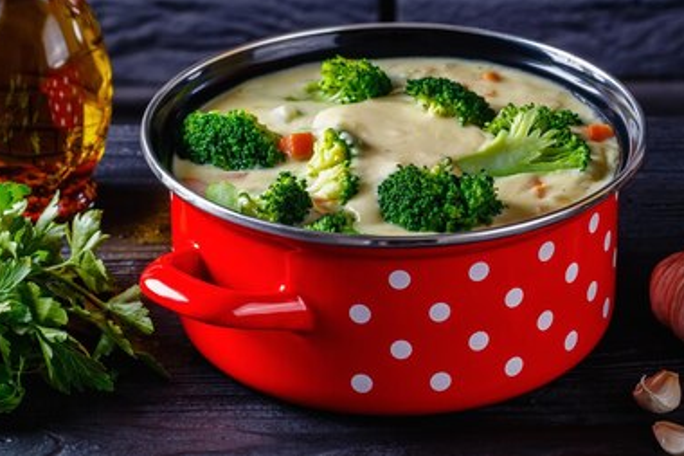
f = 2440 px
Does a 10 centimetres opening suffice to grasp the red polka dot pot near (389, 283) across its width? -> No.
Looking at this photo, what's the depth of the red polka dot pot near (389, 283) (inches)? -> About 33.5 inches.
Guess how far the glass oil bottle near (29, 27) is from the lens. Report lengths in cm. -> About 98.7 centimetres.
